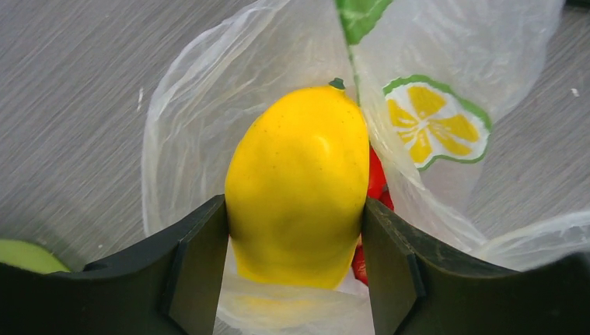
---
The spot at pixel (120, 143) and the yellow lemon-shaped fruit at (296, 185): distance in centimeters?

29.6

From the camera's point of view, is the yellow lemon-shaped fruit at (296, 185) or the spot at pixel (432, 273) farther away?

yellow lemon-shaped fruit at (296, 185)

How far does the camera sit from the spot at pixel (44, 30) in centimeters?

35.9

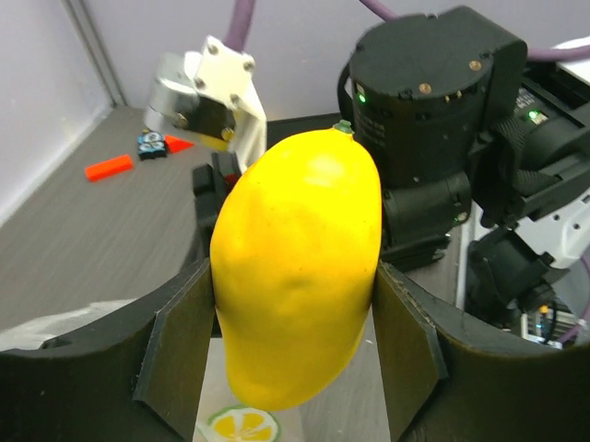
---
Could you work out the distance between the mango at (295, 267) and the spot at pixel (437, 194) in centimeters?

11.4

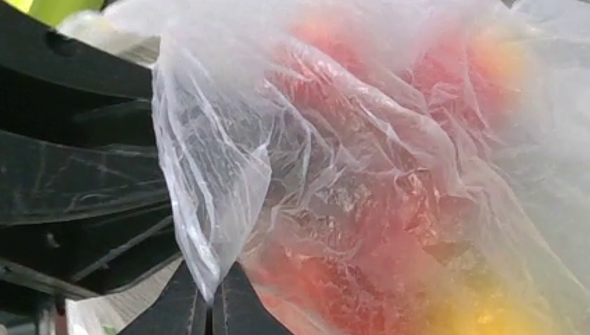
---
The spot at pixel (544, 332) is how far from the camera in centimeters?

25.9

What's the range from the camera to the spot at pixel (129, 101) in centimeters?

15.6

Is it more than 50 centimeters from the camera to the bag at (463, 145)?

no

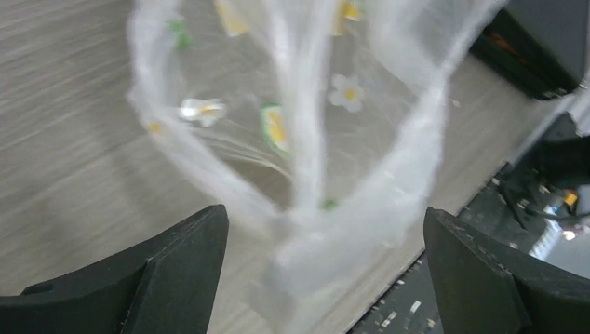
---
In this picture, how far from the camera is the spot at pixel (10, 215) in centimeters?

26.3

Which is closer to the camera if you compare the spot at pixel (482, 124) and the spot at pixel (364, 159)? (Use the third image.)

spot at pixel (364, 159)

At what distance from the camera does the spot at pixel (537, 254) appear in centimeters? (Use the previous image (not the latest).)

25.9

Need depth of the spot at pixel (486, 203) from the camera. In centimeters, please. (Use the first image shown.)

31.3

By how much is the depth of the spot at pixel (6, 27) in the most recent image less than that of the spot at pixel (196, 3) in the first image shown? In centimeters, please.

6.4

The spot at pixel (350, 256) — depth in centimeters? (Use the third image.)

19.9

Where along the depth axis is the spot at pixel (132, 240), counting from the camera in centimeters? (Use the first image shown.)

35.1

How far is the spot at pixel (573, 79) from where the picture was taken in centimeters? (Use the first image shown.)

30.3

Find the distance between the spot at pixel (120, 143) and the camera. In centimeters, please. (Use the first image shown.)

35.1

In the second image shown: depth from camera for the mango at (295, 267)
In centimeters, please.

11.8

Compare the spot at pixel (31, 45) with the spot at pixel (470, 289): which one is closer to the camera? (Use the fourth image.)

spot at pixel (470, 289)

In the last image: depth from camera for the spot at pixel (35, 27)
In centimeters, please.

28.4

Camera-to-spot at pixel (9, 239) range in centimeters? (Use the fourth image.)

26.1

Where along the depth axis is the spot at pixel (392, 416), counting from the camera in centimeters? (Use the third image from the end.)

11.5

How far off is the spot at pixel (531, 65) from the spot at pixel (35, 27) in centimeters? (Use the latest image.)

49.0

